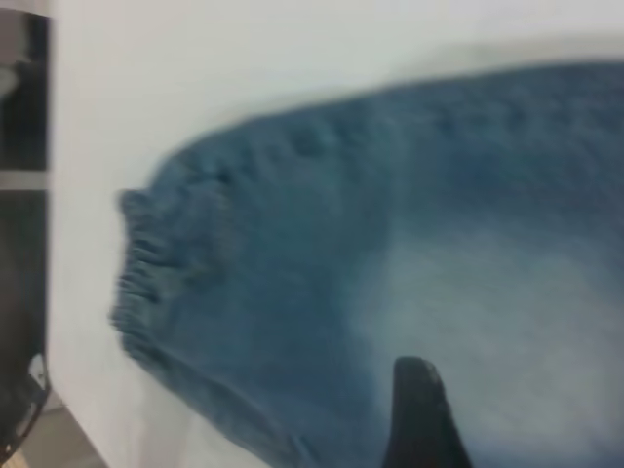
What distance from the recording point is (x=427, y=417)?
0.098 m

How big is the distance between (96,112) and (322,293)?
14.88 inches

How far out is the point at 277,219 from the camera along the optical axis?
1.287ft

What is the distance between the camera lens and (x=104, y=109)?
605mm

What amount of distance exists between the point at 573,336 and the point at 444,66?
0.149m

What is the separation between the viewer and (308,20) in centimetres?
38.1

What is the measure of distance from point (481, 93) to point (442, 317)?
4.40 inches

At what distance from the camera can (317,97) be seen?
1.247ft

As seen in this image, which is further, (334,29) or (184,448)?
(184,448)

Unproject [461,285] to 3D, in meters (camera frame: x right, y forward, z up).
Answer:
(0.076, 0.294, -0.022)

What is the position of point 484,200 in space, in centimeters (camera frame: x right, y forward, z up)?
(8.4, 28.3, 1.9)

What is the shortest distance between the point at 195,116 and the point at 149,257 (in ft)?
0.397

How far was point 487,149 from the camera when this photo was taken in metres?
0.280

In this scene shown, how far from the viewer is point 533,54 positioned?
0.280 metres

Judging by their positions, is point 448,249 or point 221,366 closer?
point 448,249

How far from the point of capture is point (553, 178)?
26.0 cm

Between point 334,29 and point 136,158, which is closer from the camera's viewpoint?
point 334,29
